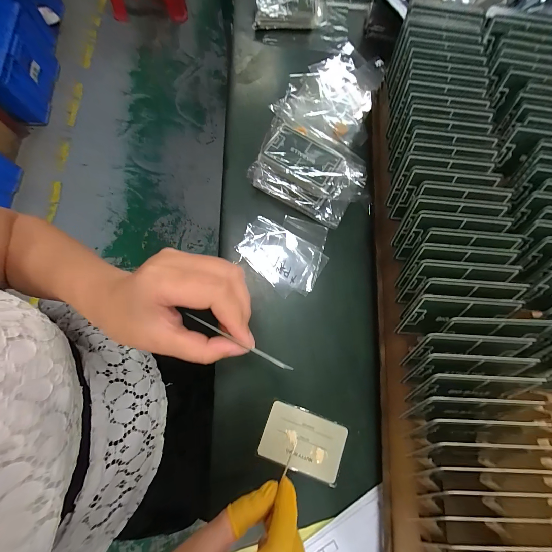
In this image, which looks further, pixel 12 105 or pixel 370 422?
pixel 12 105

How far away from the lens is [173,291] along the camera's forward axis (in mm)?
146

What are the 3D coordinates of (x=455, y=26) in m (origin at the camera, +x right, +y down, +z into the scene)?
(0.189, -0.263, 0.252)

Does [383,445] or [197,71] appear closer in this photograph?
[383,445]

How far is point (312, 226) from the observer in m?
0.31

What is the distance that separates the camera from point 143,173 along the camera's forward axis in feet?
3.78

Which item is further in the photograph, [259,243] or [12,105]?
[12,105]

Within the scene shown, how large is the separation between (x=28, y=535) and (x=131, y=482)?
0.16 m

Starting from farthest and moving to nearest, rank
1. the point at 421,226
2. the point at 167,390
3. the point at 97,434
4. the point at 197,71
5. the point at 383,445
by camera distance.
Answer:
the point at 197,71 → the point at 167,390 → the point at 97,434 → the point at 383,445 → the point at 421,226

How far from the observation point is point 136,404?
31.5cm

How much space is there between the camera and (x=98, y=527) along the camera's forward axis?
0.906 feet

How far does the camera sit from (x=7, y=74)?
98.9cm

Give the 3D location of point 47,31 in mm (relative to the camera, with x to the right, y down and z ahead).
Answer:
(-1171, -1252, 1229)

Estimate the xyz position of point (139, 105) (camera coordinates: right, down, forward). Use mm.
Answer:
(-711, -890, 1252)

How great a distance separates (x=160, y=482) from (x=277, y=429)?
0.22m

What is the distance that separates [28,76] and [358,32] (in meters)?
1.51

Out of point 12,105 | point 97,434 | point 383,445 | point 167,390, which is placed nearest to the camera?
point 383,445

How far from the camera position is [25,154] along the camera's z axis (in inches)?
45.15

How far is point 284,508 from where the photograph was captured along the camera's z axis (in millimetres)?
181

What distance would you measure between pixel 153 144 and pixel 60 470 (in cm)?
136.9

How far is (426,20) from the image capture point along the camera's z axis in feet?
0.82

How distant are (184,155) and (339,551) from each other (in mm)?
1420
